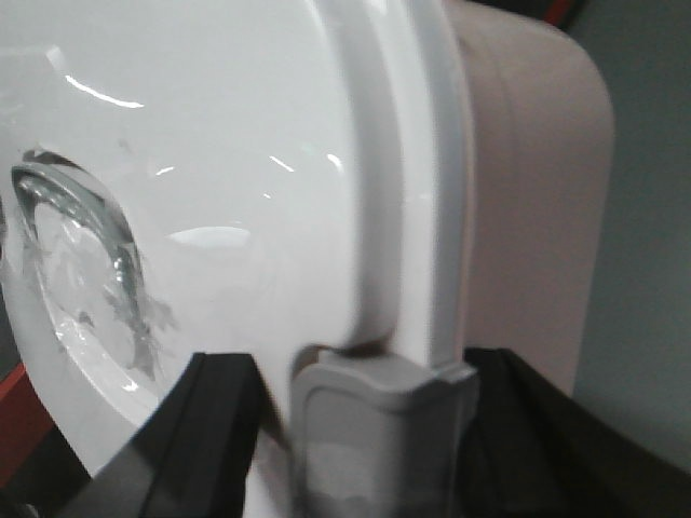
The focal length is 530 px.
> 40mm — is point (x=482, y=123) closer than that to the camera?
No
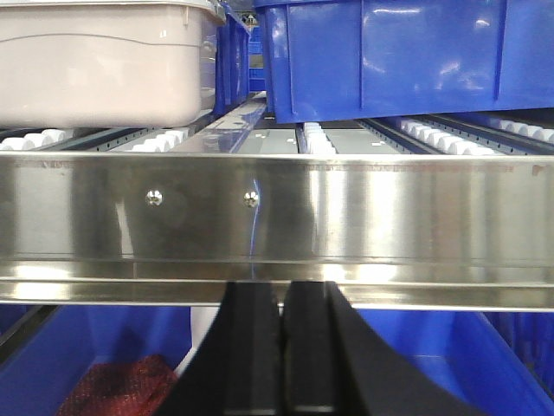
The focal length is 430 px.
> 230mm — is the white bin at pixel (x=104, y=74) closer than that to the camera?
No
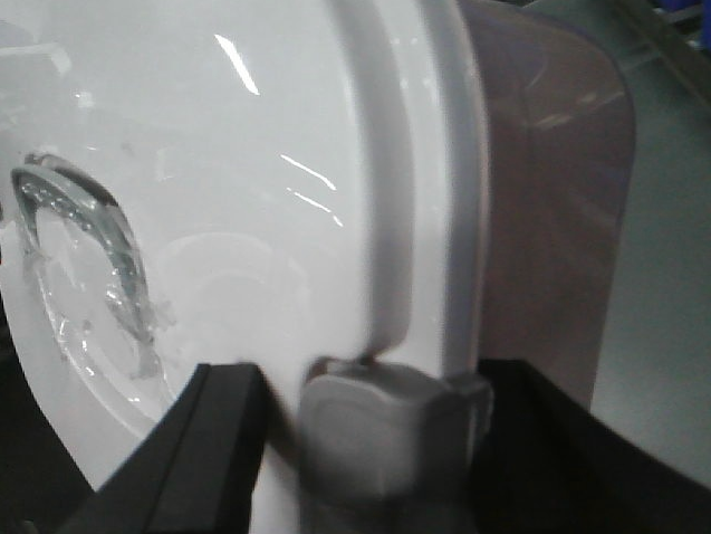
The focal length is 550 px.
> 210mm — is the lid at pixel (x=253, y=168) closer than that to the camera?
Yes
